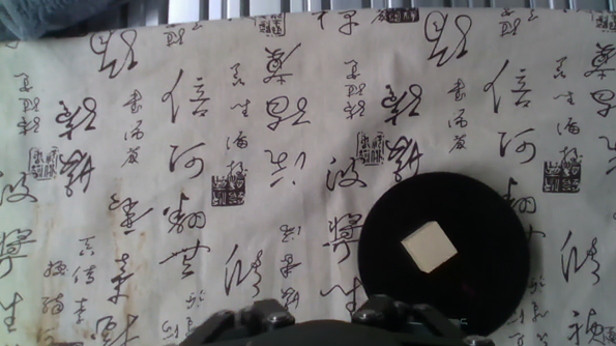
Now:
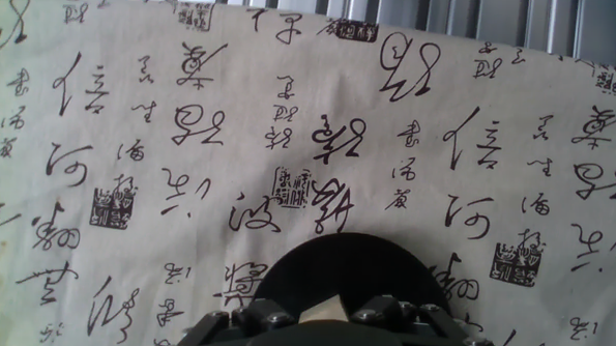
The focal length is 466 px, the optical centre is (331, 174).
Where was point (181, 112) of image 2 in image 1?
[271, 104]
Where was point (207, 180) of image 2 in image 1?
[302, 153]
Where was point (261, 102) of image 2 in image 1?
[334, 84]
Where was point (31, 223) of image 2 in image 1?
[163, 213]
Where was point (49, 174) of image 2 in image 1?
[172, 171]
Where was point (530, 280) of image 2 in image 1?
[575, 186]
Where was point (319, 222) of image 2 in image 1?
[397, 172]
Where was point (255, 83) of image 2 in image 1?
[326, 70]
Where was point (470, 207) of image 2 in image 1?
[517, 138]
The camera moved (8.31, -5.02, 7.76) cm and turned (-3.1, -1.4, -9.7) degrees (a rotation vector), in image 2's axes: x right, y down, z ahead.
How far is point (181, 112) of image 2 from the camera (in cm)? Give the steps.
In image 1: (271, 104)
Lens distortion: small
Corrected for the turn = (271, 104) rotated by (3.1, 1.4, 9.7) degrees = (297, 70)
Parallax in x = 297 − 181 = 116 px
Pixels from centre = 297 − 331 = -34 px
Depth = (focal length × move right − pixels from centre × move ahead) ÷ parallax = (466 × 8.31 − (-34) × 7.76) ÷ 116 = (3872.46 − (-263.84)) ÷ 116 = 4136.3 ÷ 116 = 35.7 cm
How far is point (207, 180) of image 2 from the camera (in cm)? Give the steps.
In image 1: (302, 153)
Lens distortion: small
Corrected for the turn = (302, 153) rotated by (3.1, 1.4, 9.7) degrees = (319, 124)
Parallax in x = 319 − 207 = 112 px
Pixels from centre = 319 − 331 = -12 px
Depth = (focal length × move right − pixels from centre × move ahead) ÷ parallax = (466 × 8.31 − (-12) × 7.76) ÷ 112 = (3872.46 − (-93.12)) ÷ 112 = 3965.58 ÷ 112 = 35.4 cm
